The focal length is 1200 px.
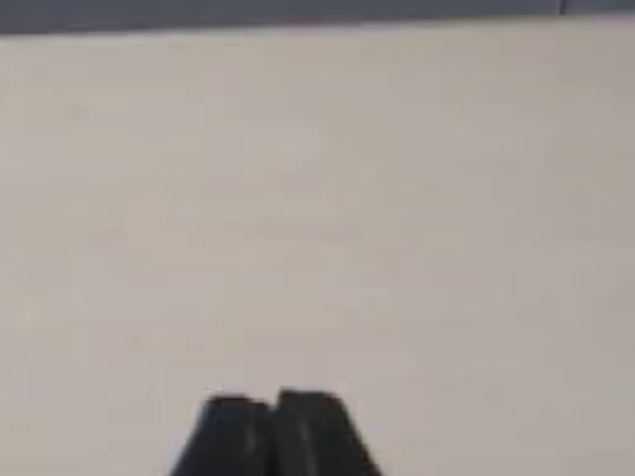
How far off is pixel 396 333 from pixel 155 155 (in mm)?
165

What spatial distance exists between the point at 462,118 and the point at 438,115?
13mm

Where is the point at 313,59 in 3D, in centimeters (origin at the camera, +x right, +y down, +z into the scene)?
(-0.2, -10.0, 67.0)

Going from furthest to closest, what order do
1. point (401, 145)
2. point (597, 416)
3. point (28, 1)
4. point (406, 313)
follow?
point (28, 1) → point (401, 145) → point (406, 313) → point (597, 416)

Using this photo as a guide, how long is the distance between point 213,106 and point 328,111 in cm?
5.9

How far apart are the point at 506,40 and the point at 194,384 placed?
14.08 inches

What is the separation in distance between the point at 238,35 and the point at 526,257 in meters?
0.253

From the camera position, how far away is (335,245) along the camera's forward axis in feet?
1.699

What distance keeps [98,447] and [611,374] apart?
0.627 ft

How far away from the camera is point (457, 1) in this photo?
105.2 centimetres

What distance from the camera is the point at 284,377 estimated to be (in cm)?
44.3

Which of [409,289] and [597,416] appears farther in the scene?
[409,289]

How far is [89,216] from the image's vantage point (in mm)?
522

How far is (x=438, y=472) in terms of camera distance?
40.9 centimetres

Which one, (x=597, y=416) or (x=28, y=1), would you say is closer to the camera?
(x=597, y=416)

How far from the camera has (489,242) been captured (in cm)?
52.8

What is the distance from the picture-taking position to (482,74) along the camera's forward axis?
67.0 centimetres

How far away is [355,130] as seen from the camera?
23.77 inches

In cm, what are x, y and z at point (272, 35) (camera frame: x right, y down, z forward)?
(-2.6, -11.8, 69.5)

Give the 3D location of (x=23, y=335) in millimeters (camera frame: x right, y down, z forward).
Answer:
(-110, 36, 452)

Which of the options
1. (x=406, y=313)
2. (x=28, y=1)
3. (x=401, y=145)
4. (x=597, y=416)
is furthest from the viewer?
(x=28, y=1)

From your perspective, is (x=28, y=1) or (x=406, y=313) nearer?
(x=406, y=313)

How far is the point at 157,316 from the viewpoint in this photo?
1.533ft
